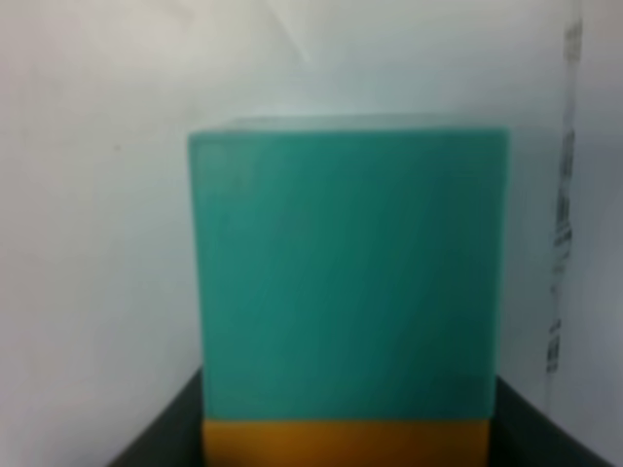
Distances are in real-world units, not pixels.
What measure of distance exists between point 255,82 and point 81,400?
8.0 cm

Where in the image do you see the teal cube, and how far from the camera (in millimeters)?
(349, 272), 86 millimeters

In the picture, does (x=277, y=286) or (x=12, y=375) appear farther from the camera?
(x=12, y=375)

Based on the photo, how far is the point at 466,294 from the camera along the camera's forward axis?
0.090m

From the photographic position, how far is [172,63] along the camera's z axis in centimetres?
11.9

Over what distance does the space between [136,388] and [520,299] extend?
0.080 meters

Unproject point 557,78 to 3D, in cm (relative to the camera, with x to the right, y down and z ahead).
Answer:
(4.9, -3.1, 12.0)

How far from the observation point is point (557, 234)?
126mm

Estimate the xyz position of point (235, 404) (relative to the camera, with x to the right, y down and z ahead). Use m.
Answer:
(-0.012, 0.026, 0.092)

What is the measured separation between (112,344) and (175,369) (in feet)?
0.048

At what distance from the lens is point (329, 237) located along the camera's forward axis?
8.5 cm

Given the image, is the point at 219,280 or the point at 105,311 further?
the point at 105,311

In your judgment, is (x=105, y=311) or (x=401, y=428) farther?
(x=105, y=311)

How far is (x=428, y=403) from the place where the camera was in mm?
93

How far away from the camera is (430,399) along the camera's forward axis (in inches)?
3.64

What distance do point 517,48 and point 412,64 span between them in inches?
0.82

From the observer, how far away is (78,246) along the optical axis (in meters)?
0.126

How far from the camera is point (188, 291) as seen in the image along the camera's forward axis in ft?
0.422

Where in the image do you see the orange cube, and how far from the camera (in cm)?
[346,443], 9.4 cm
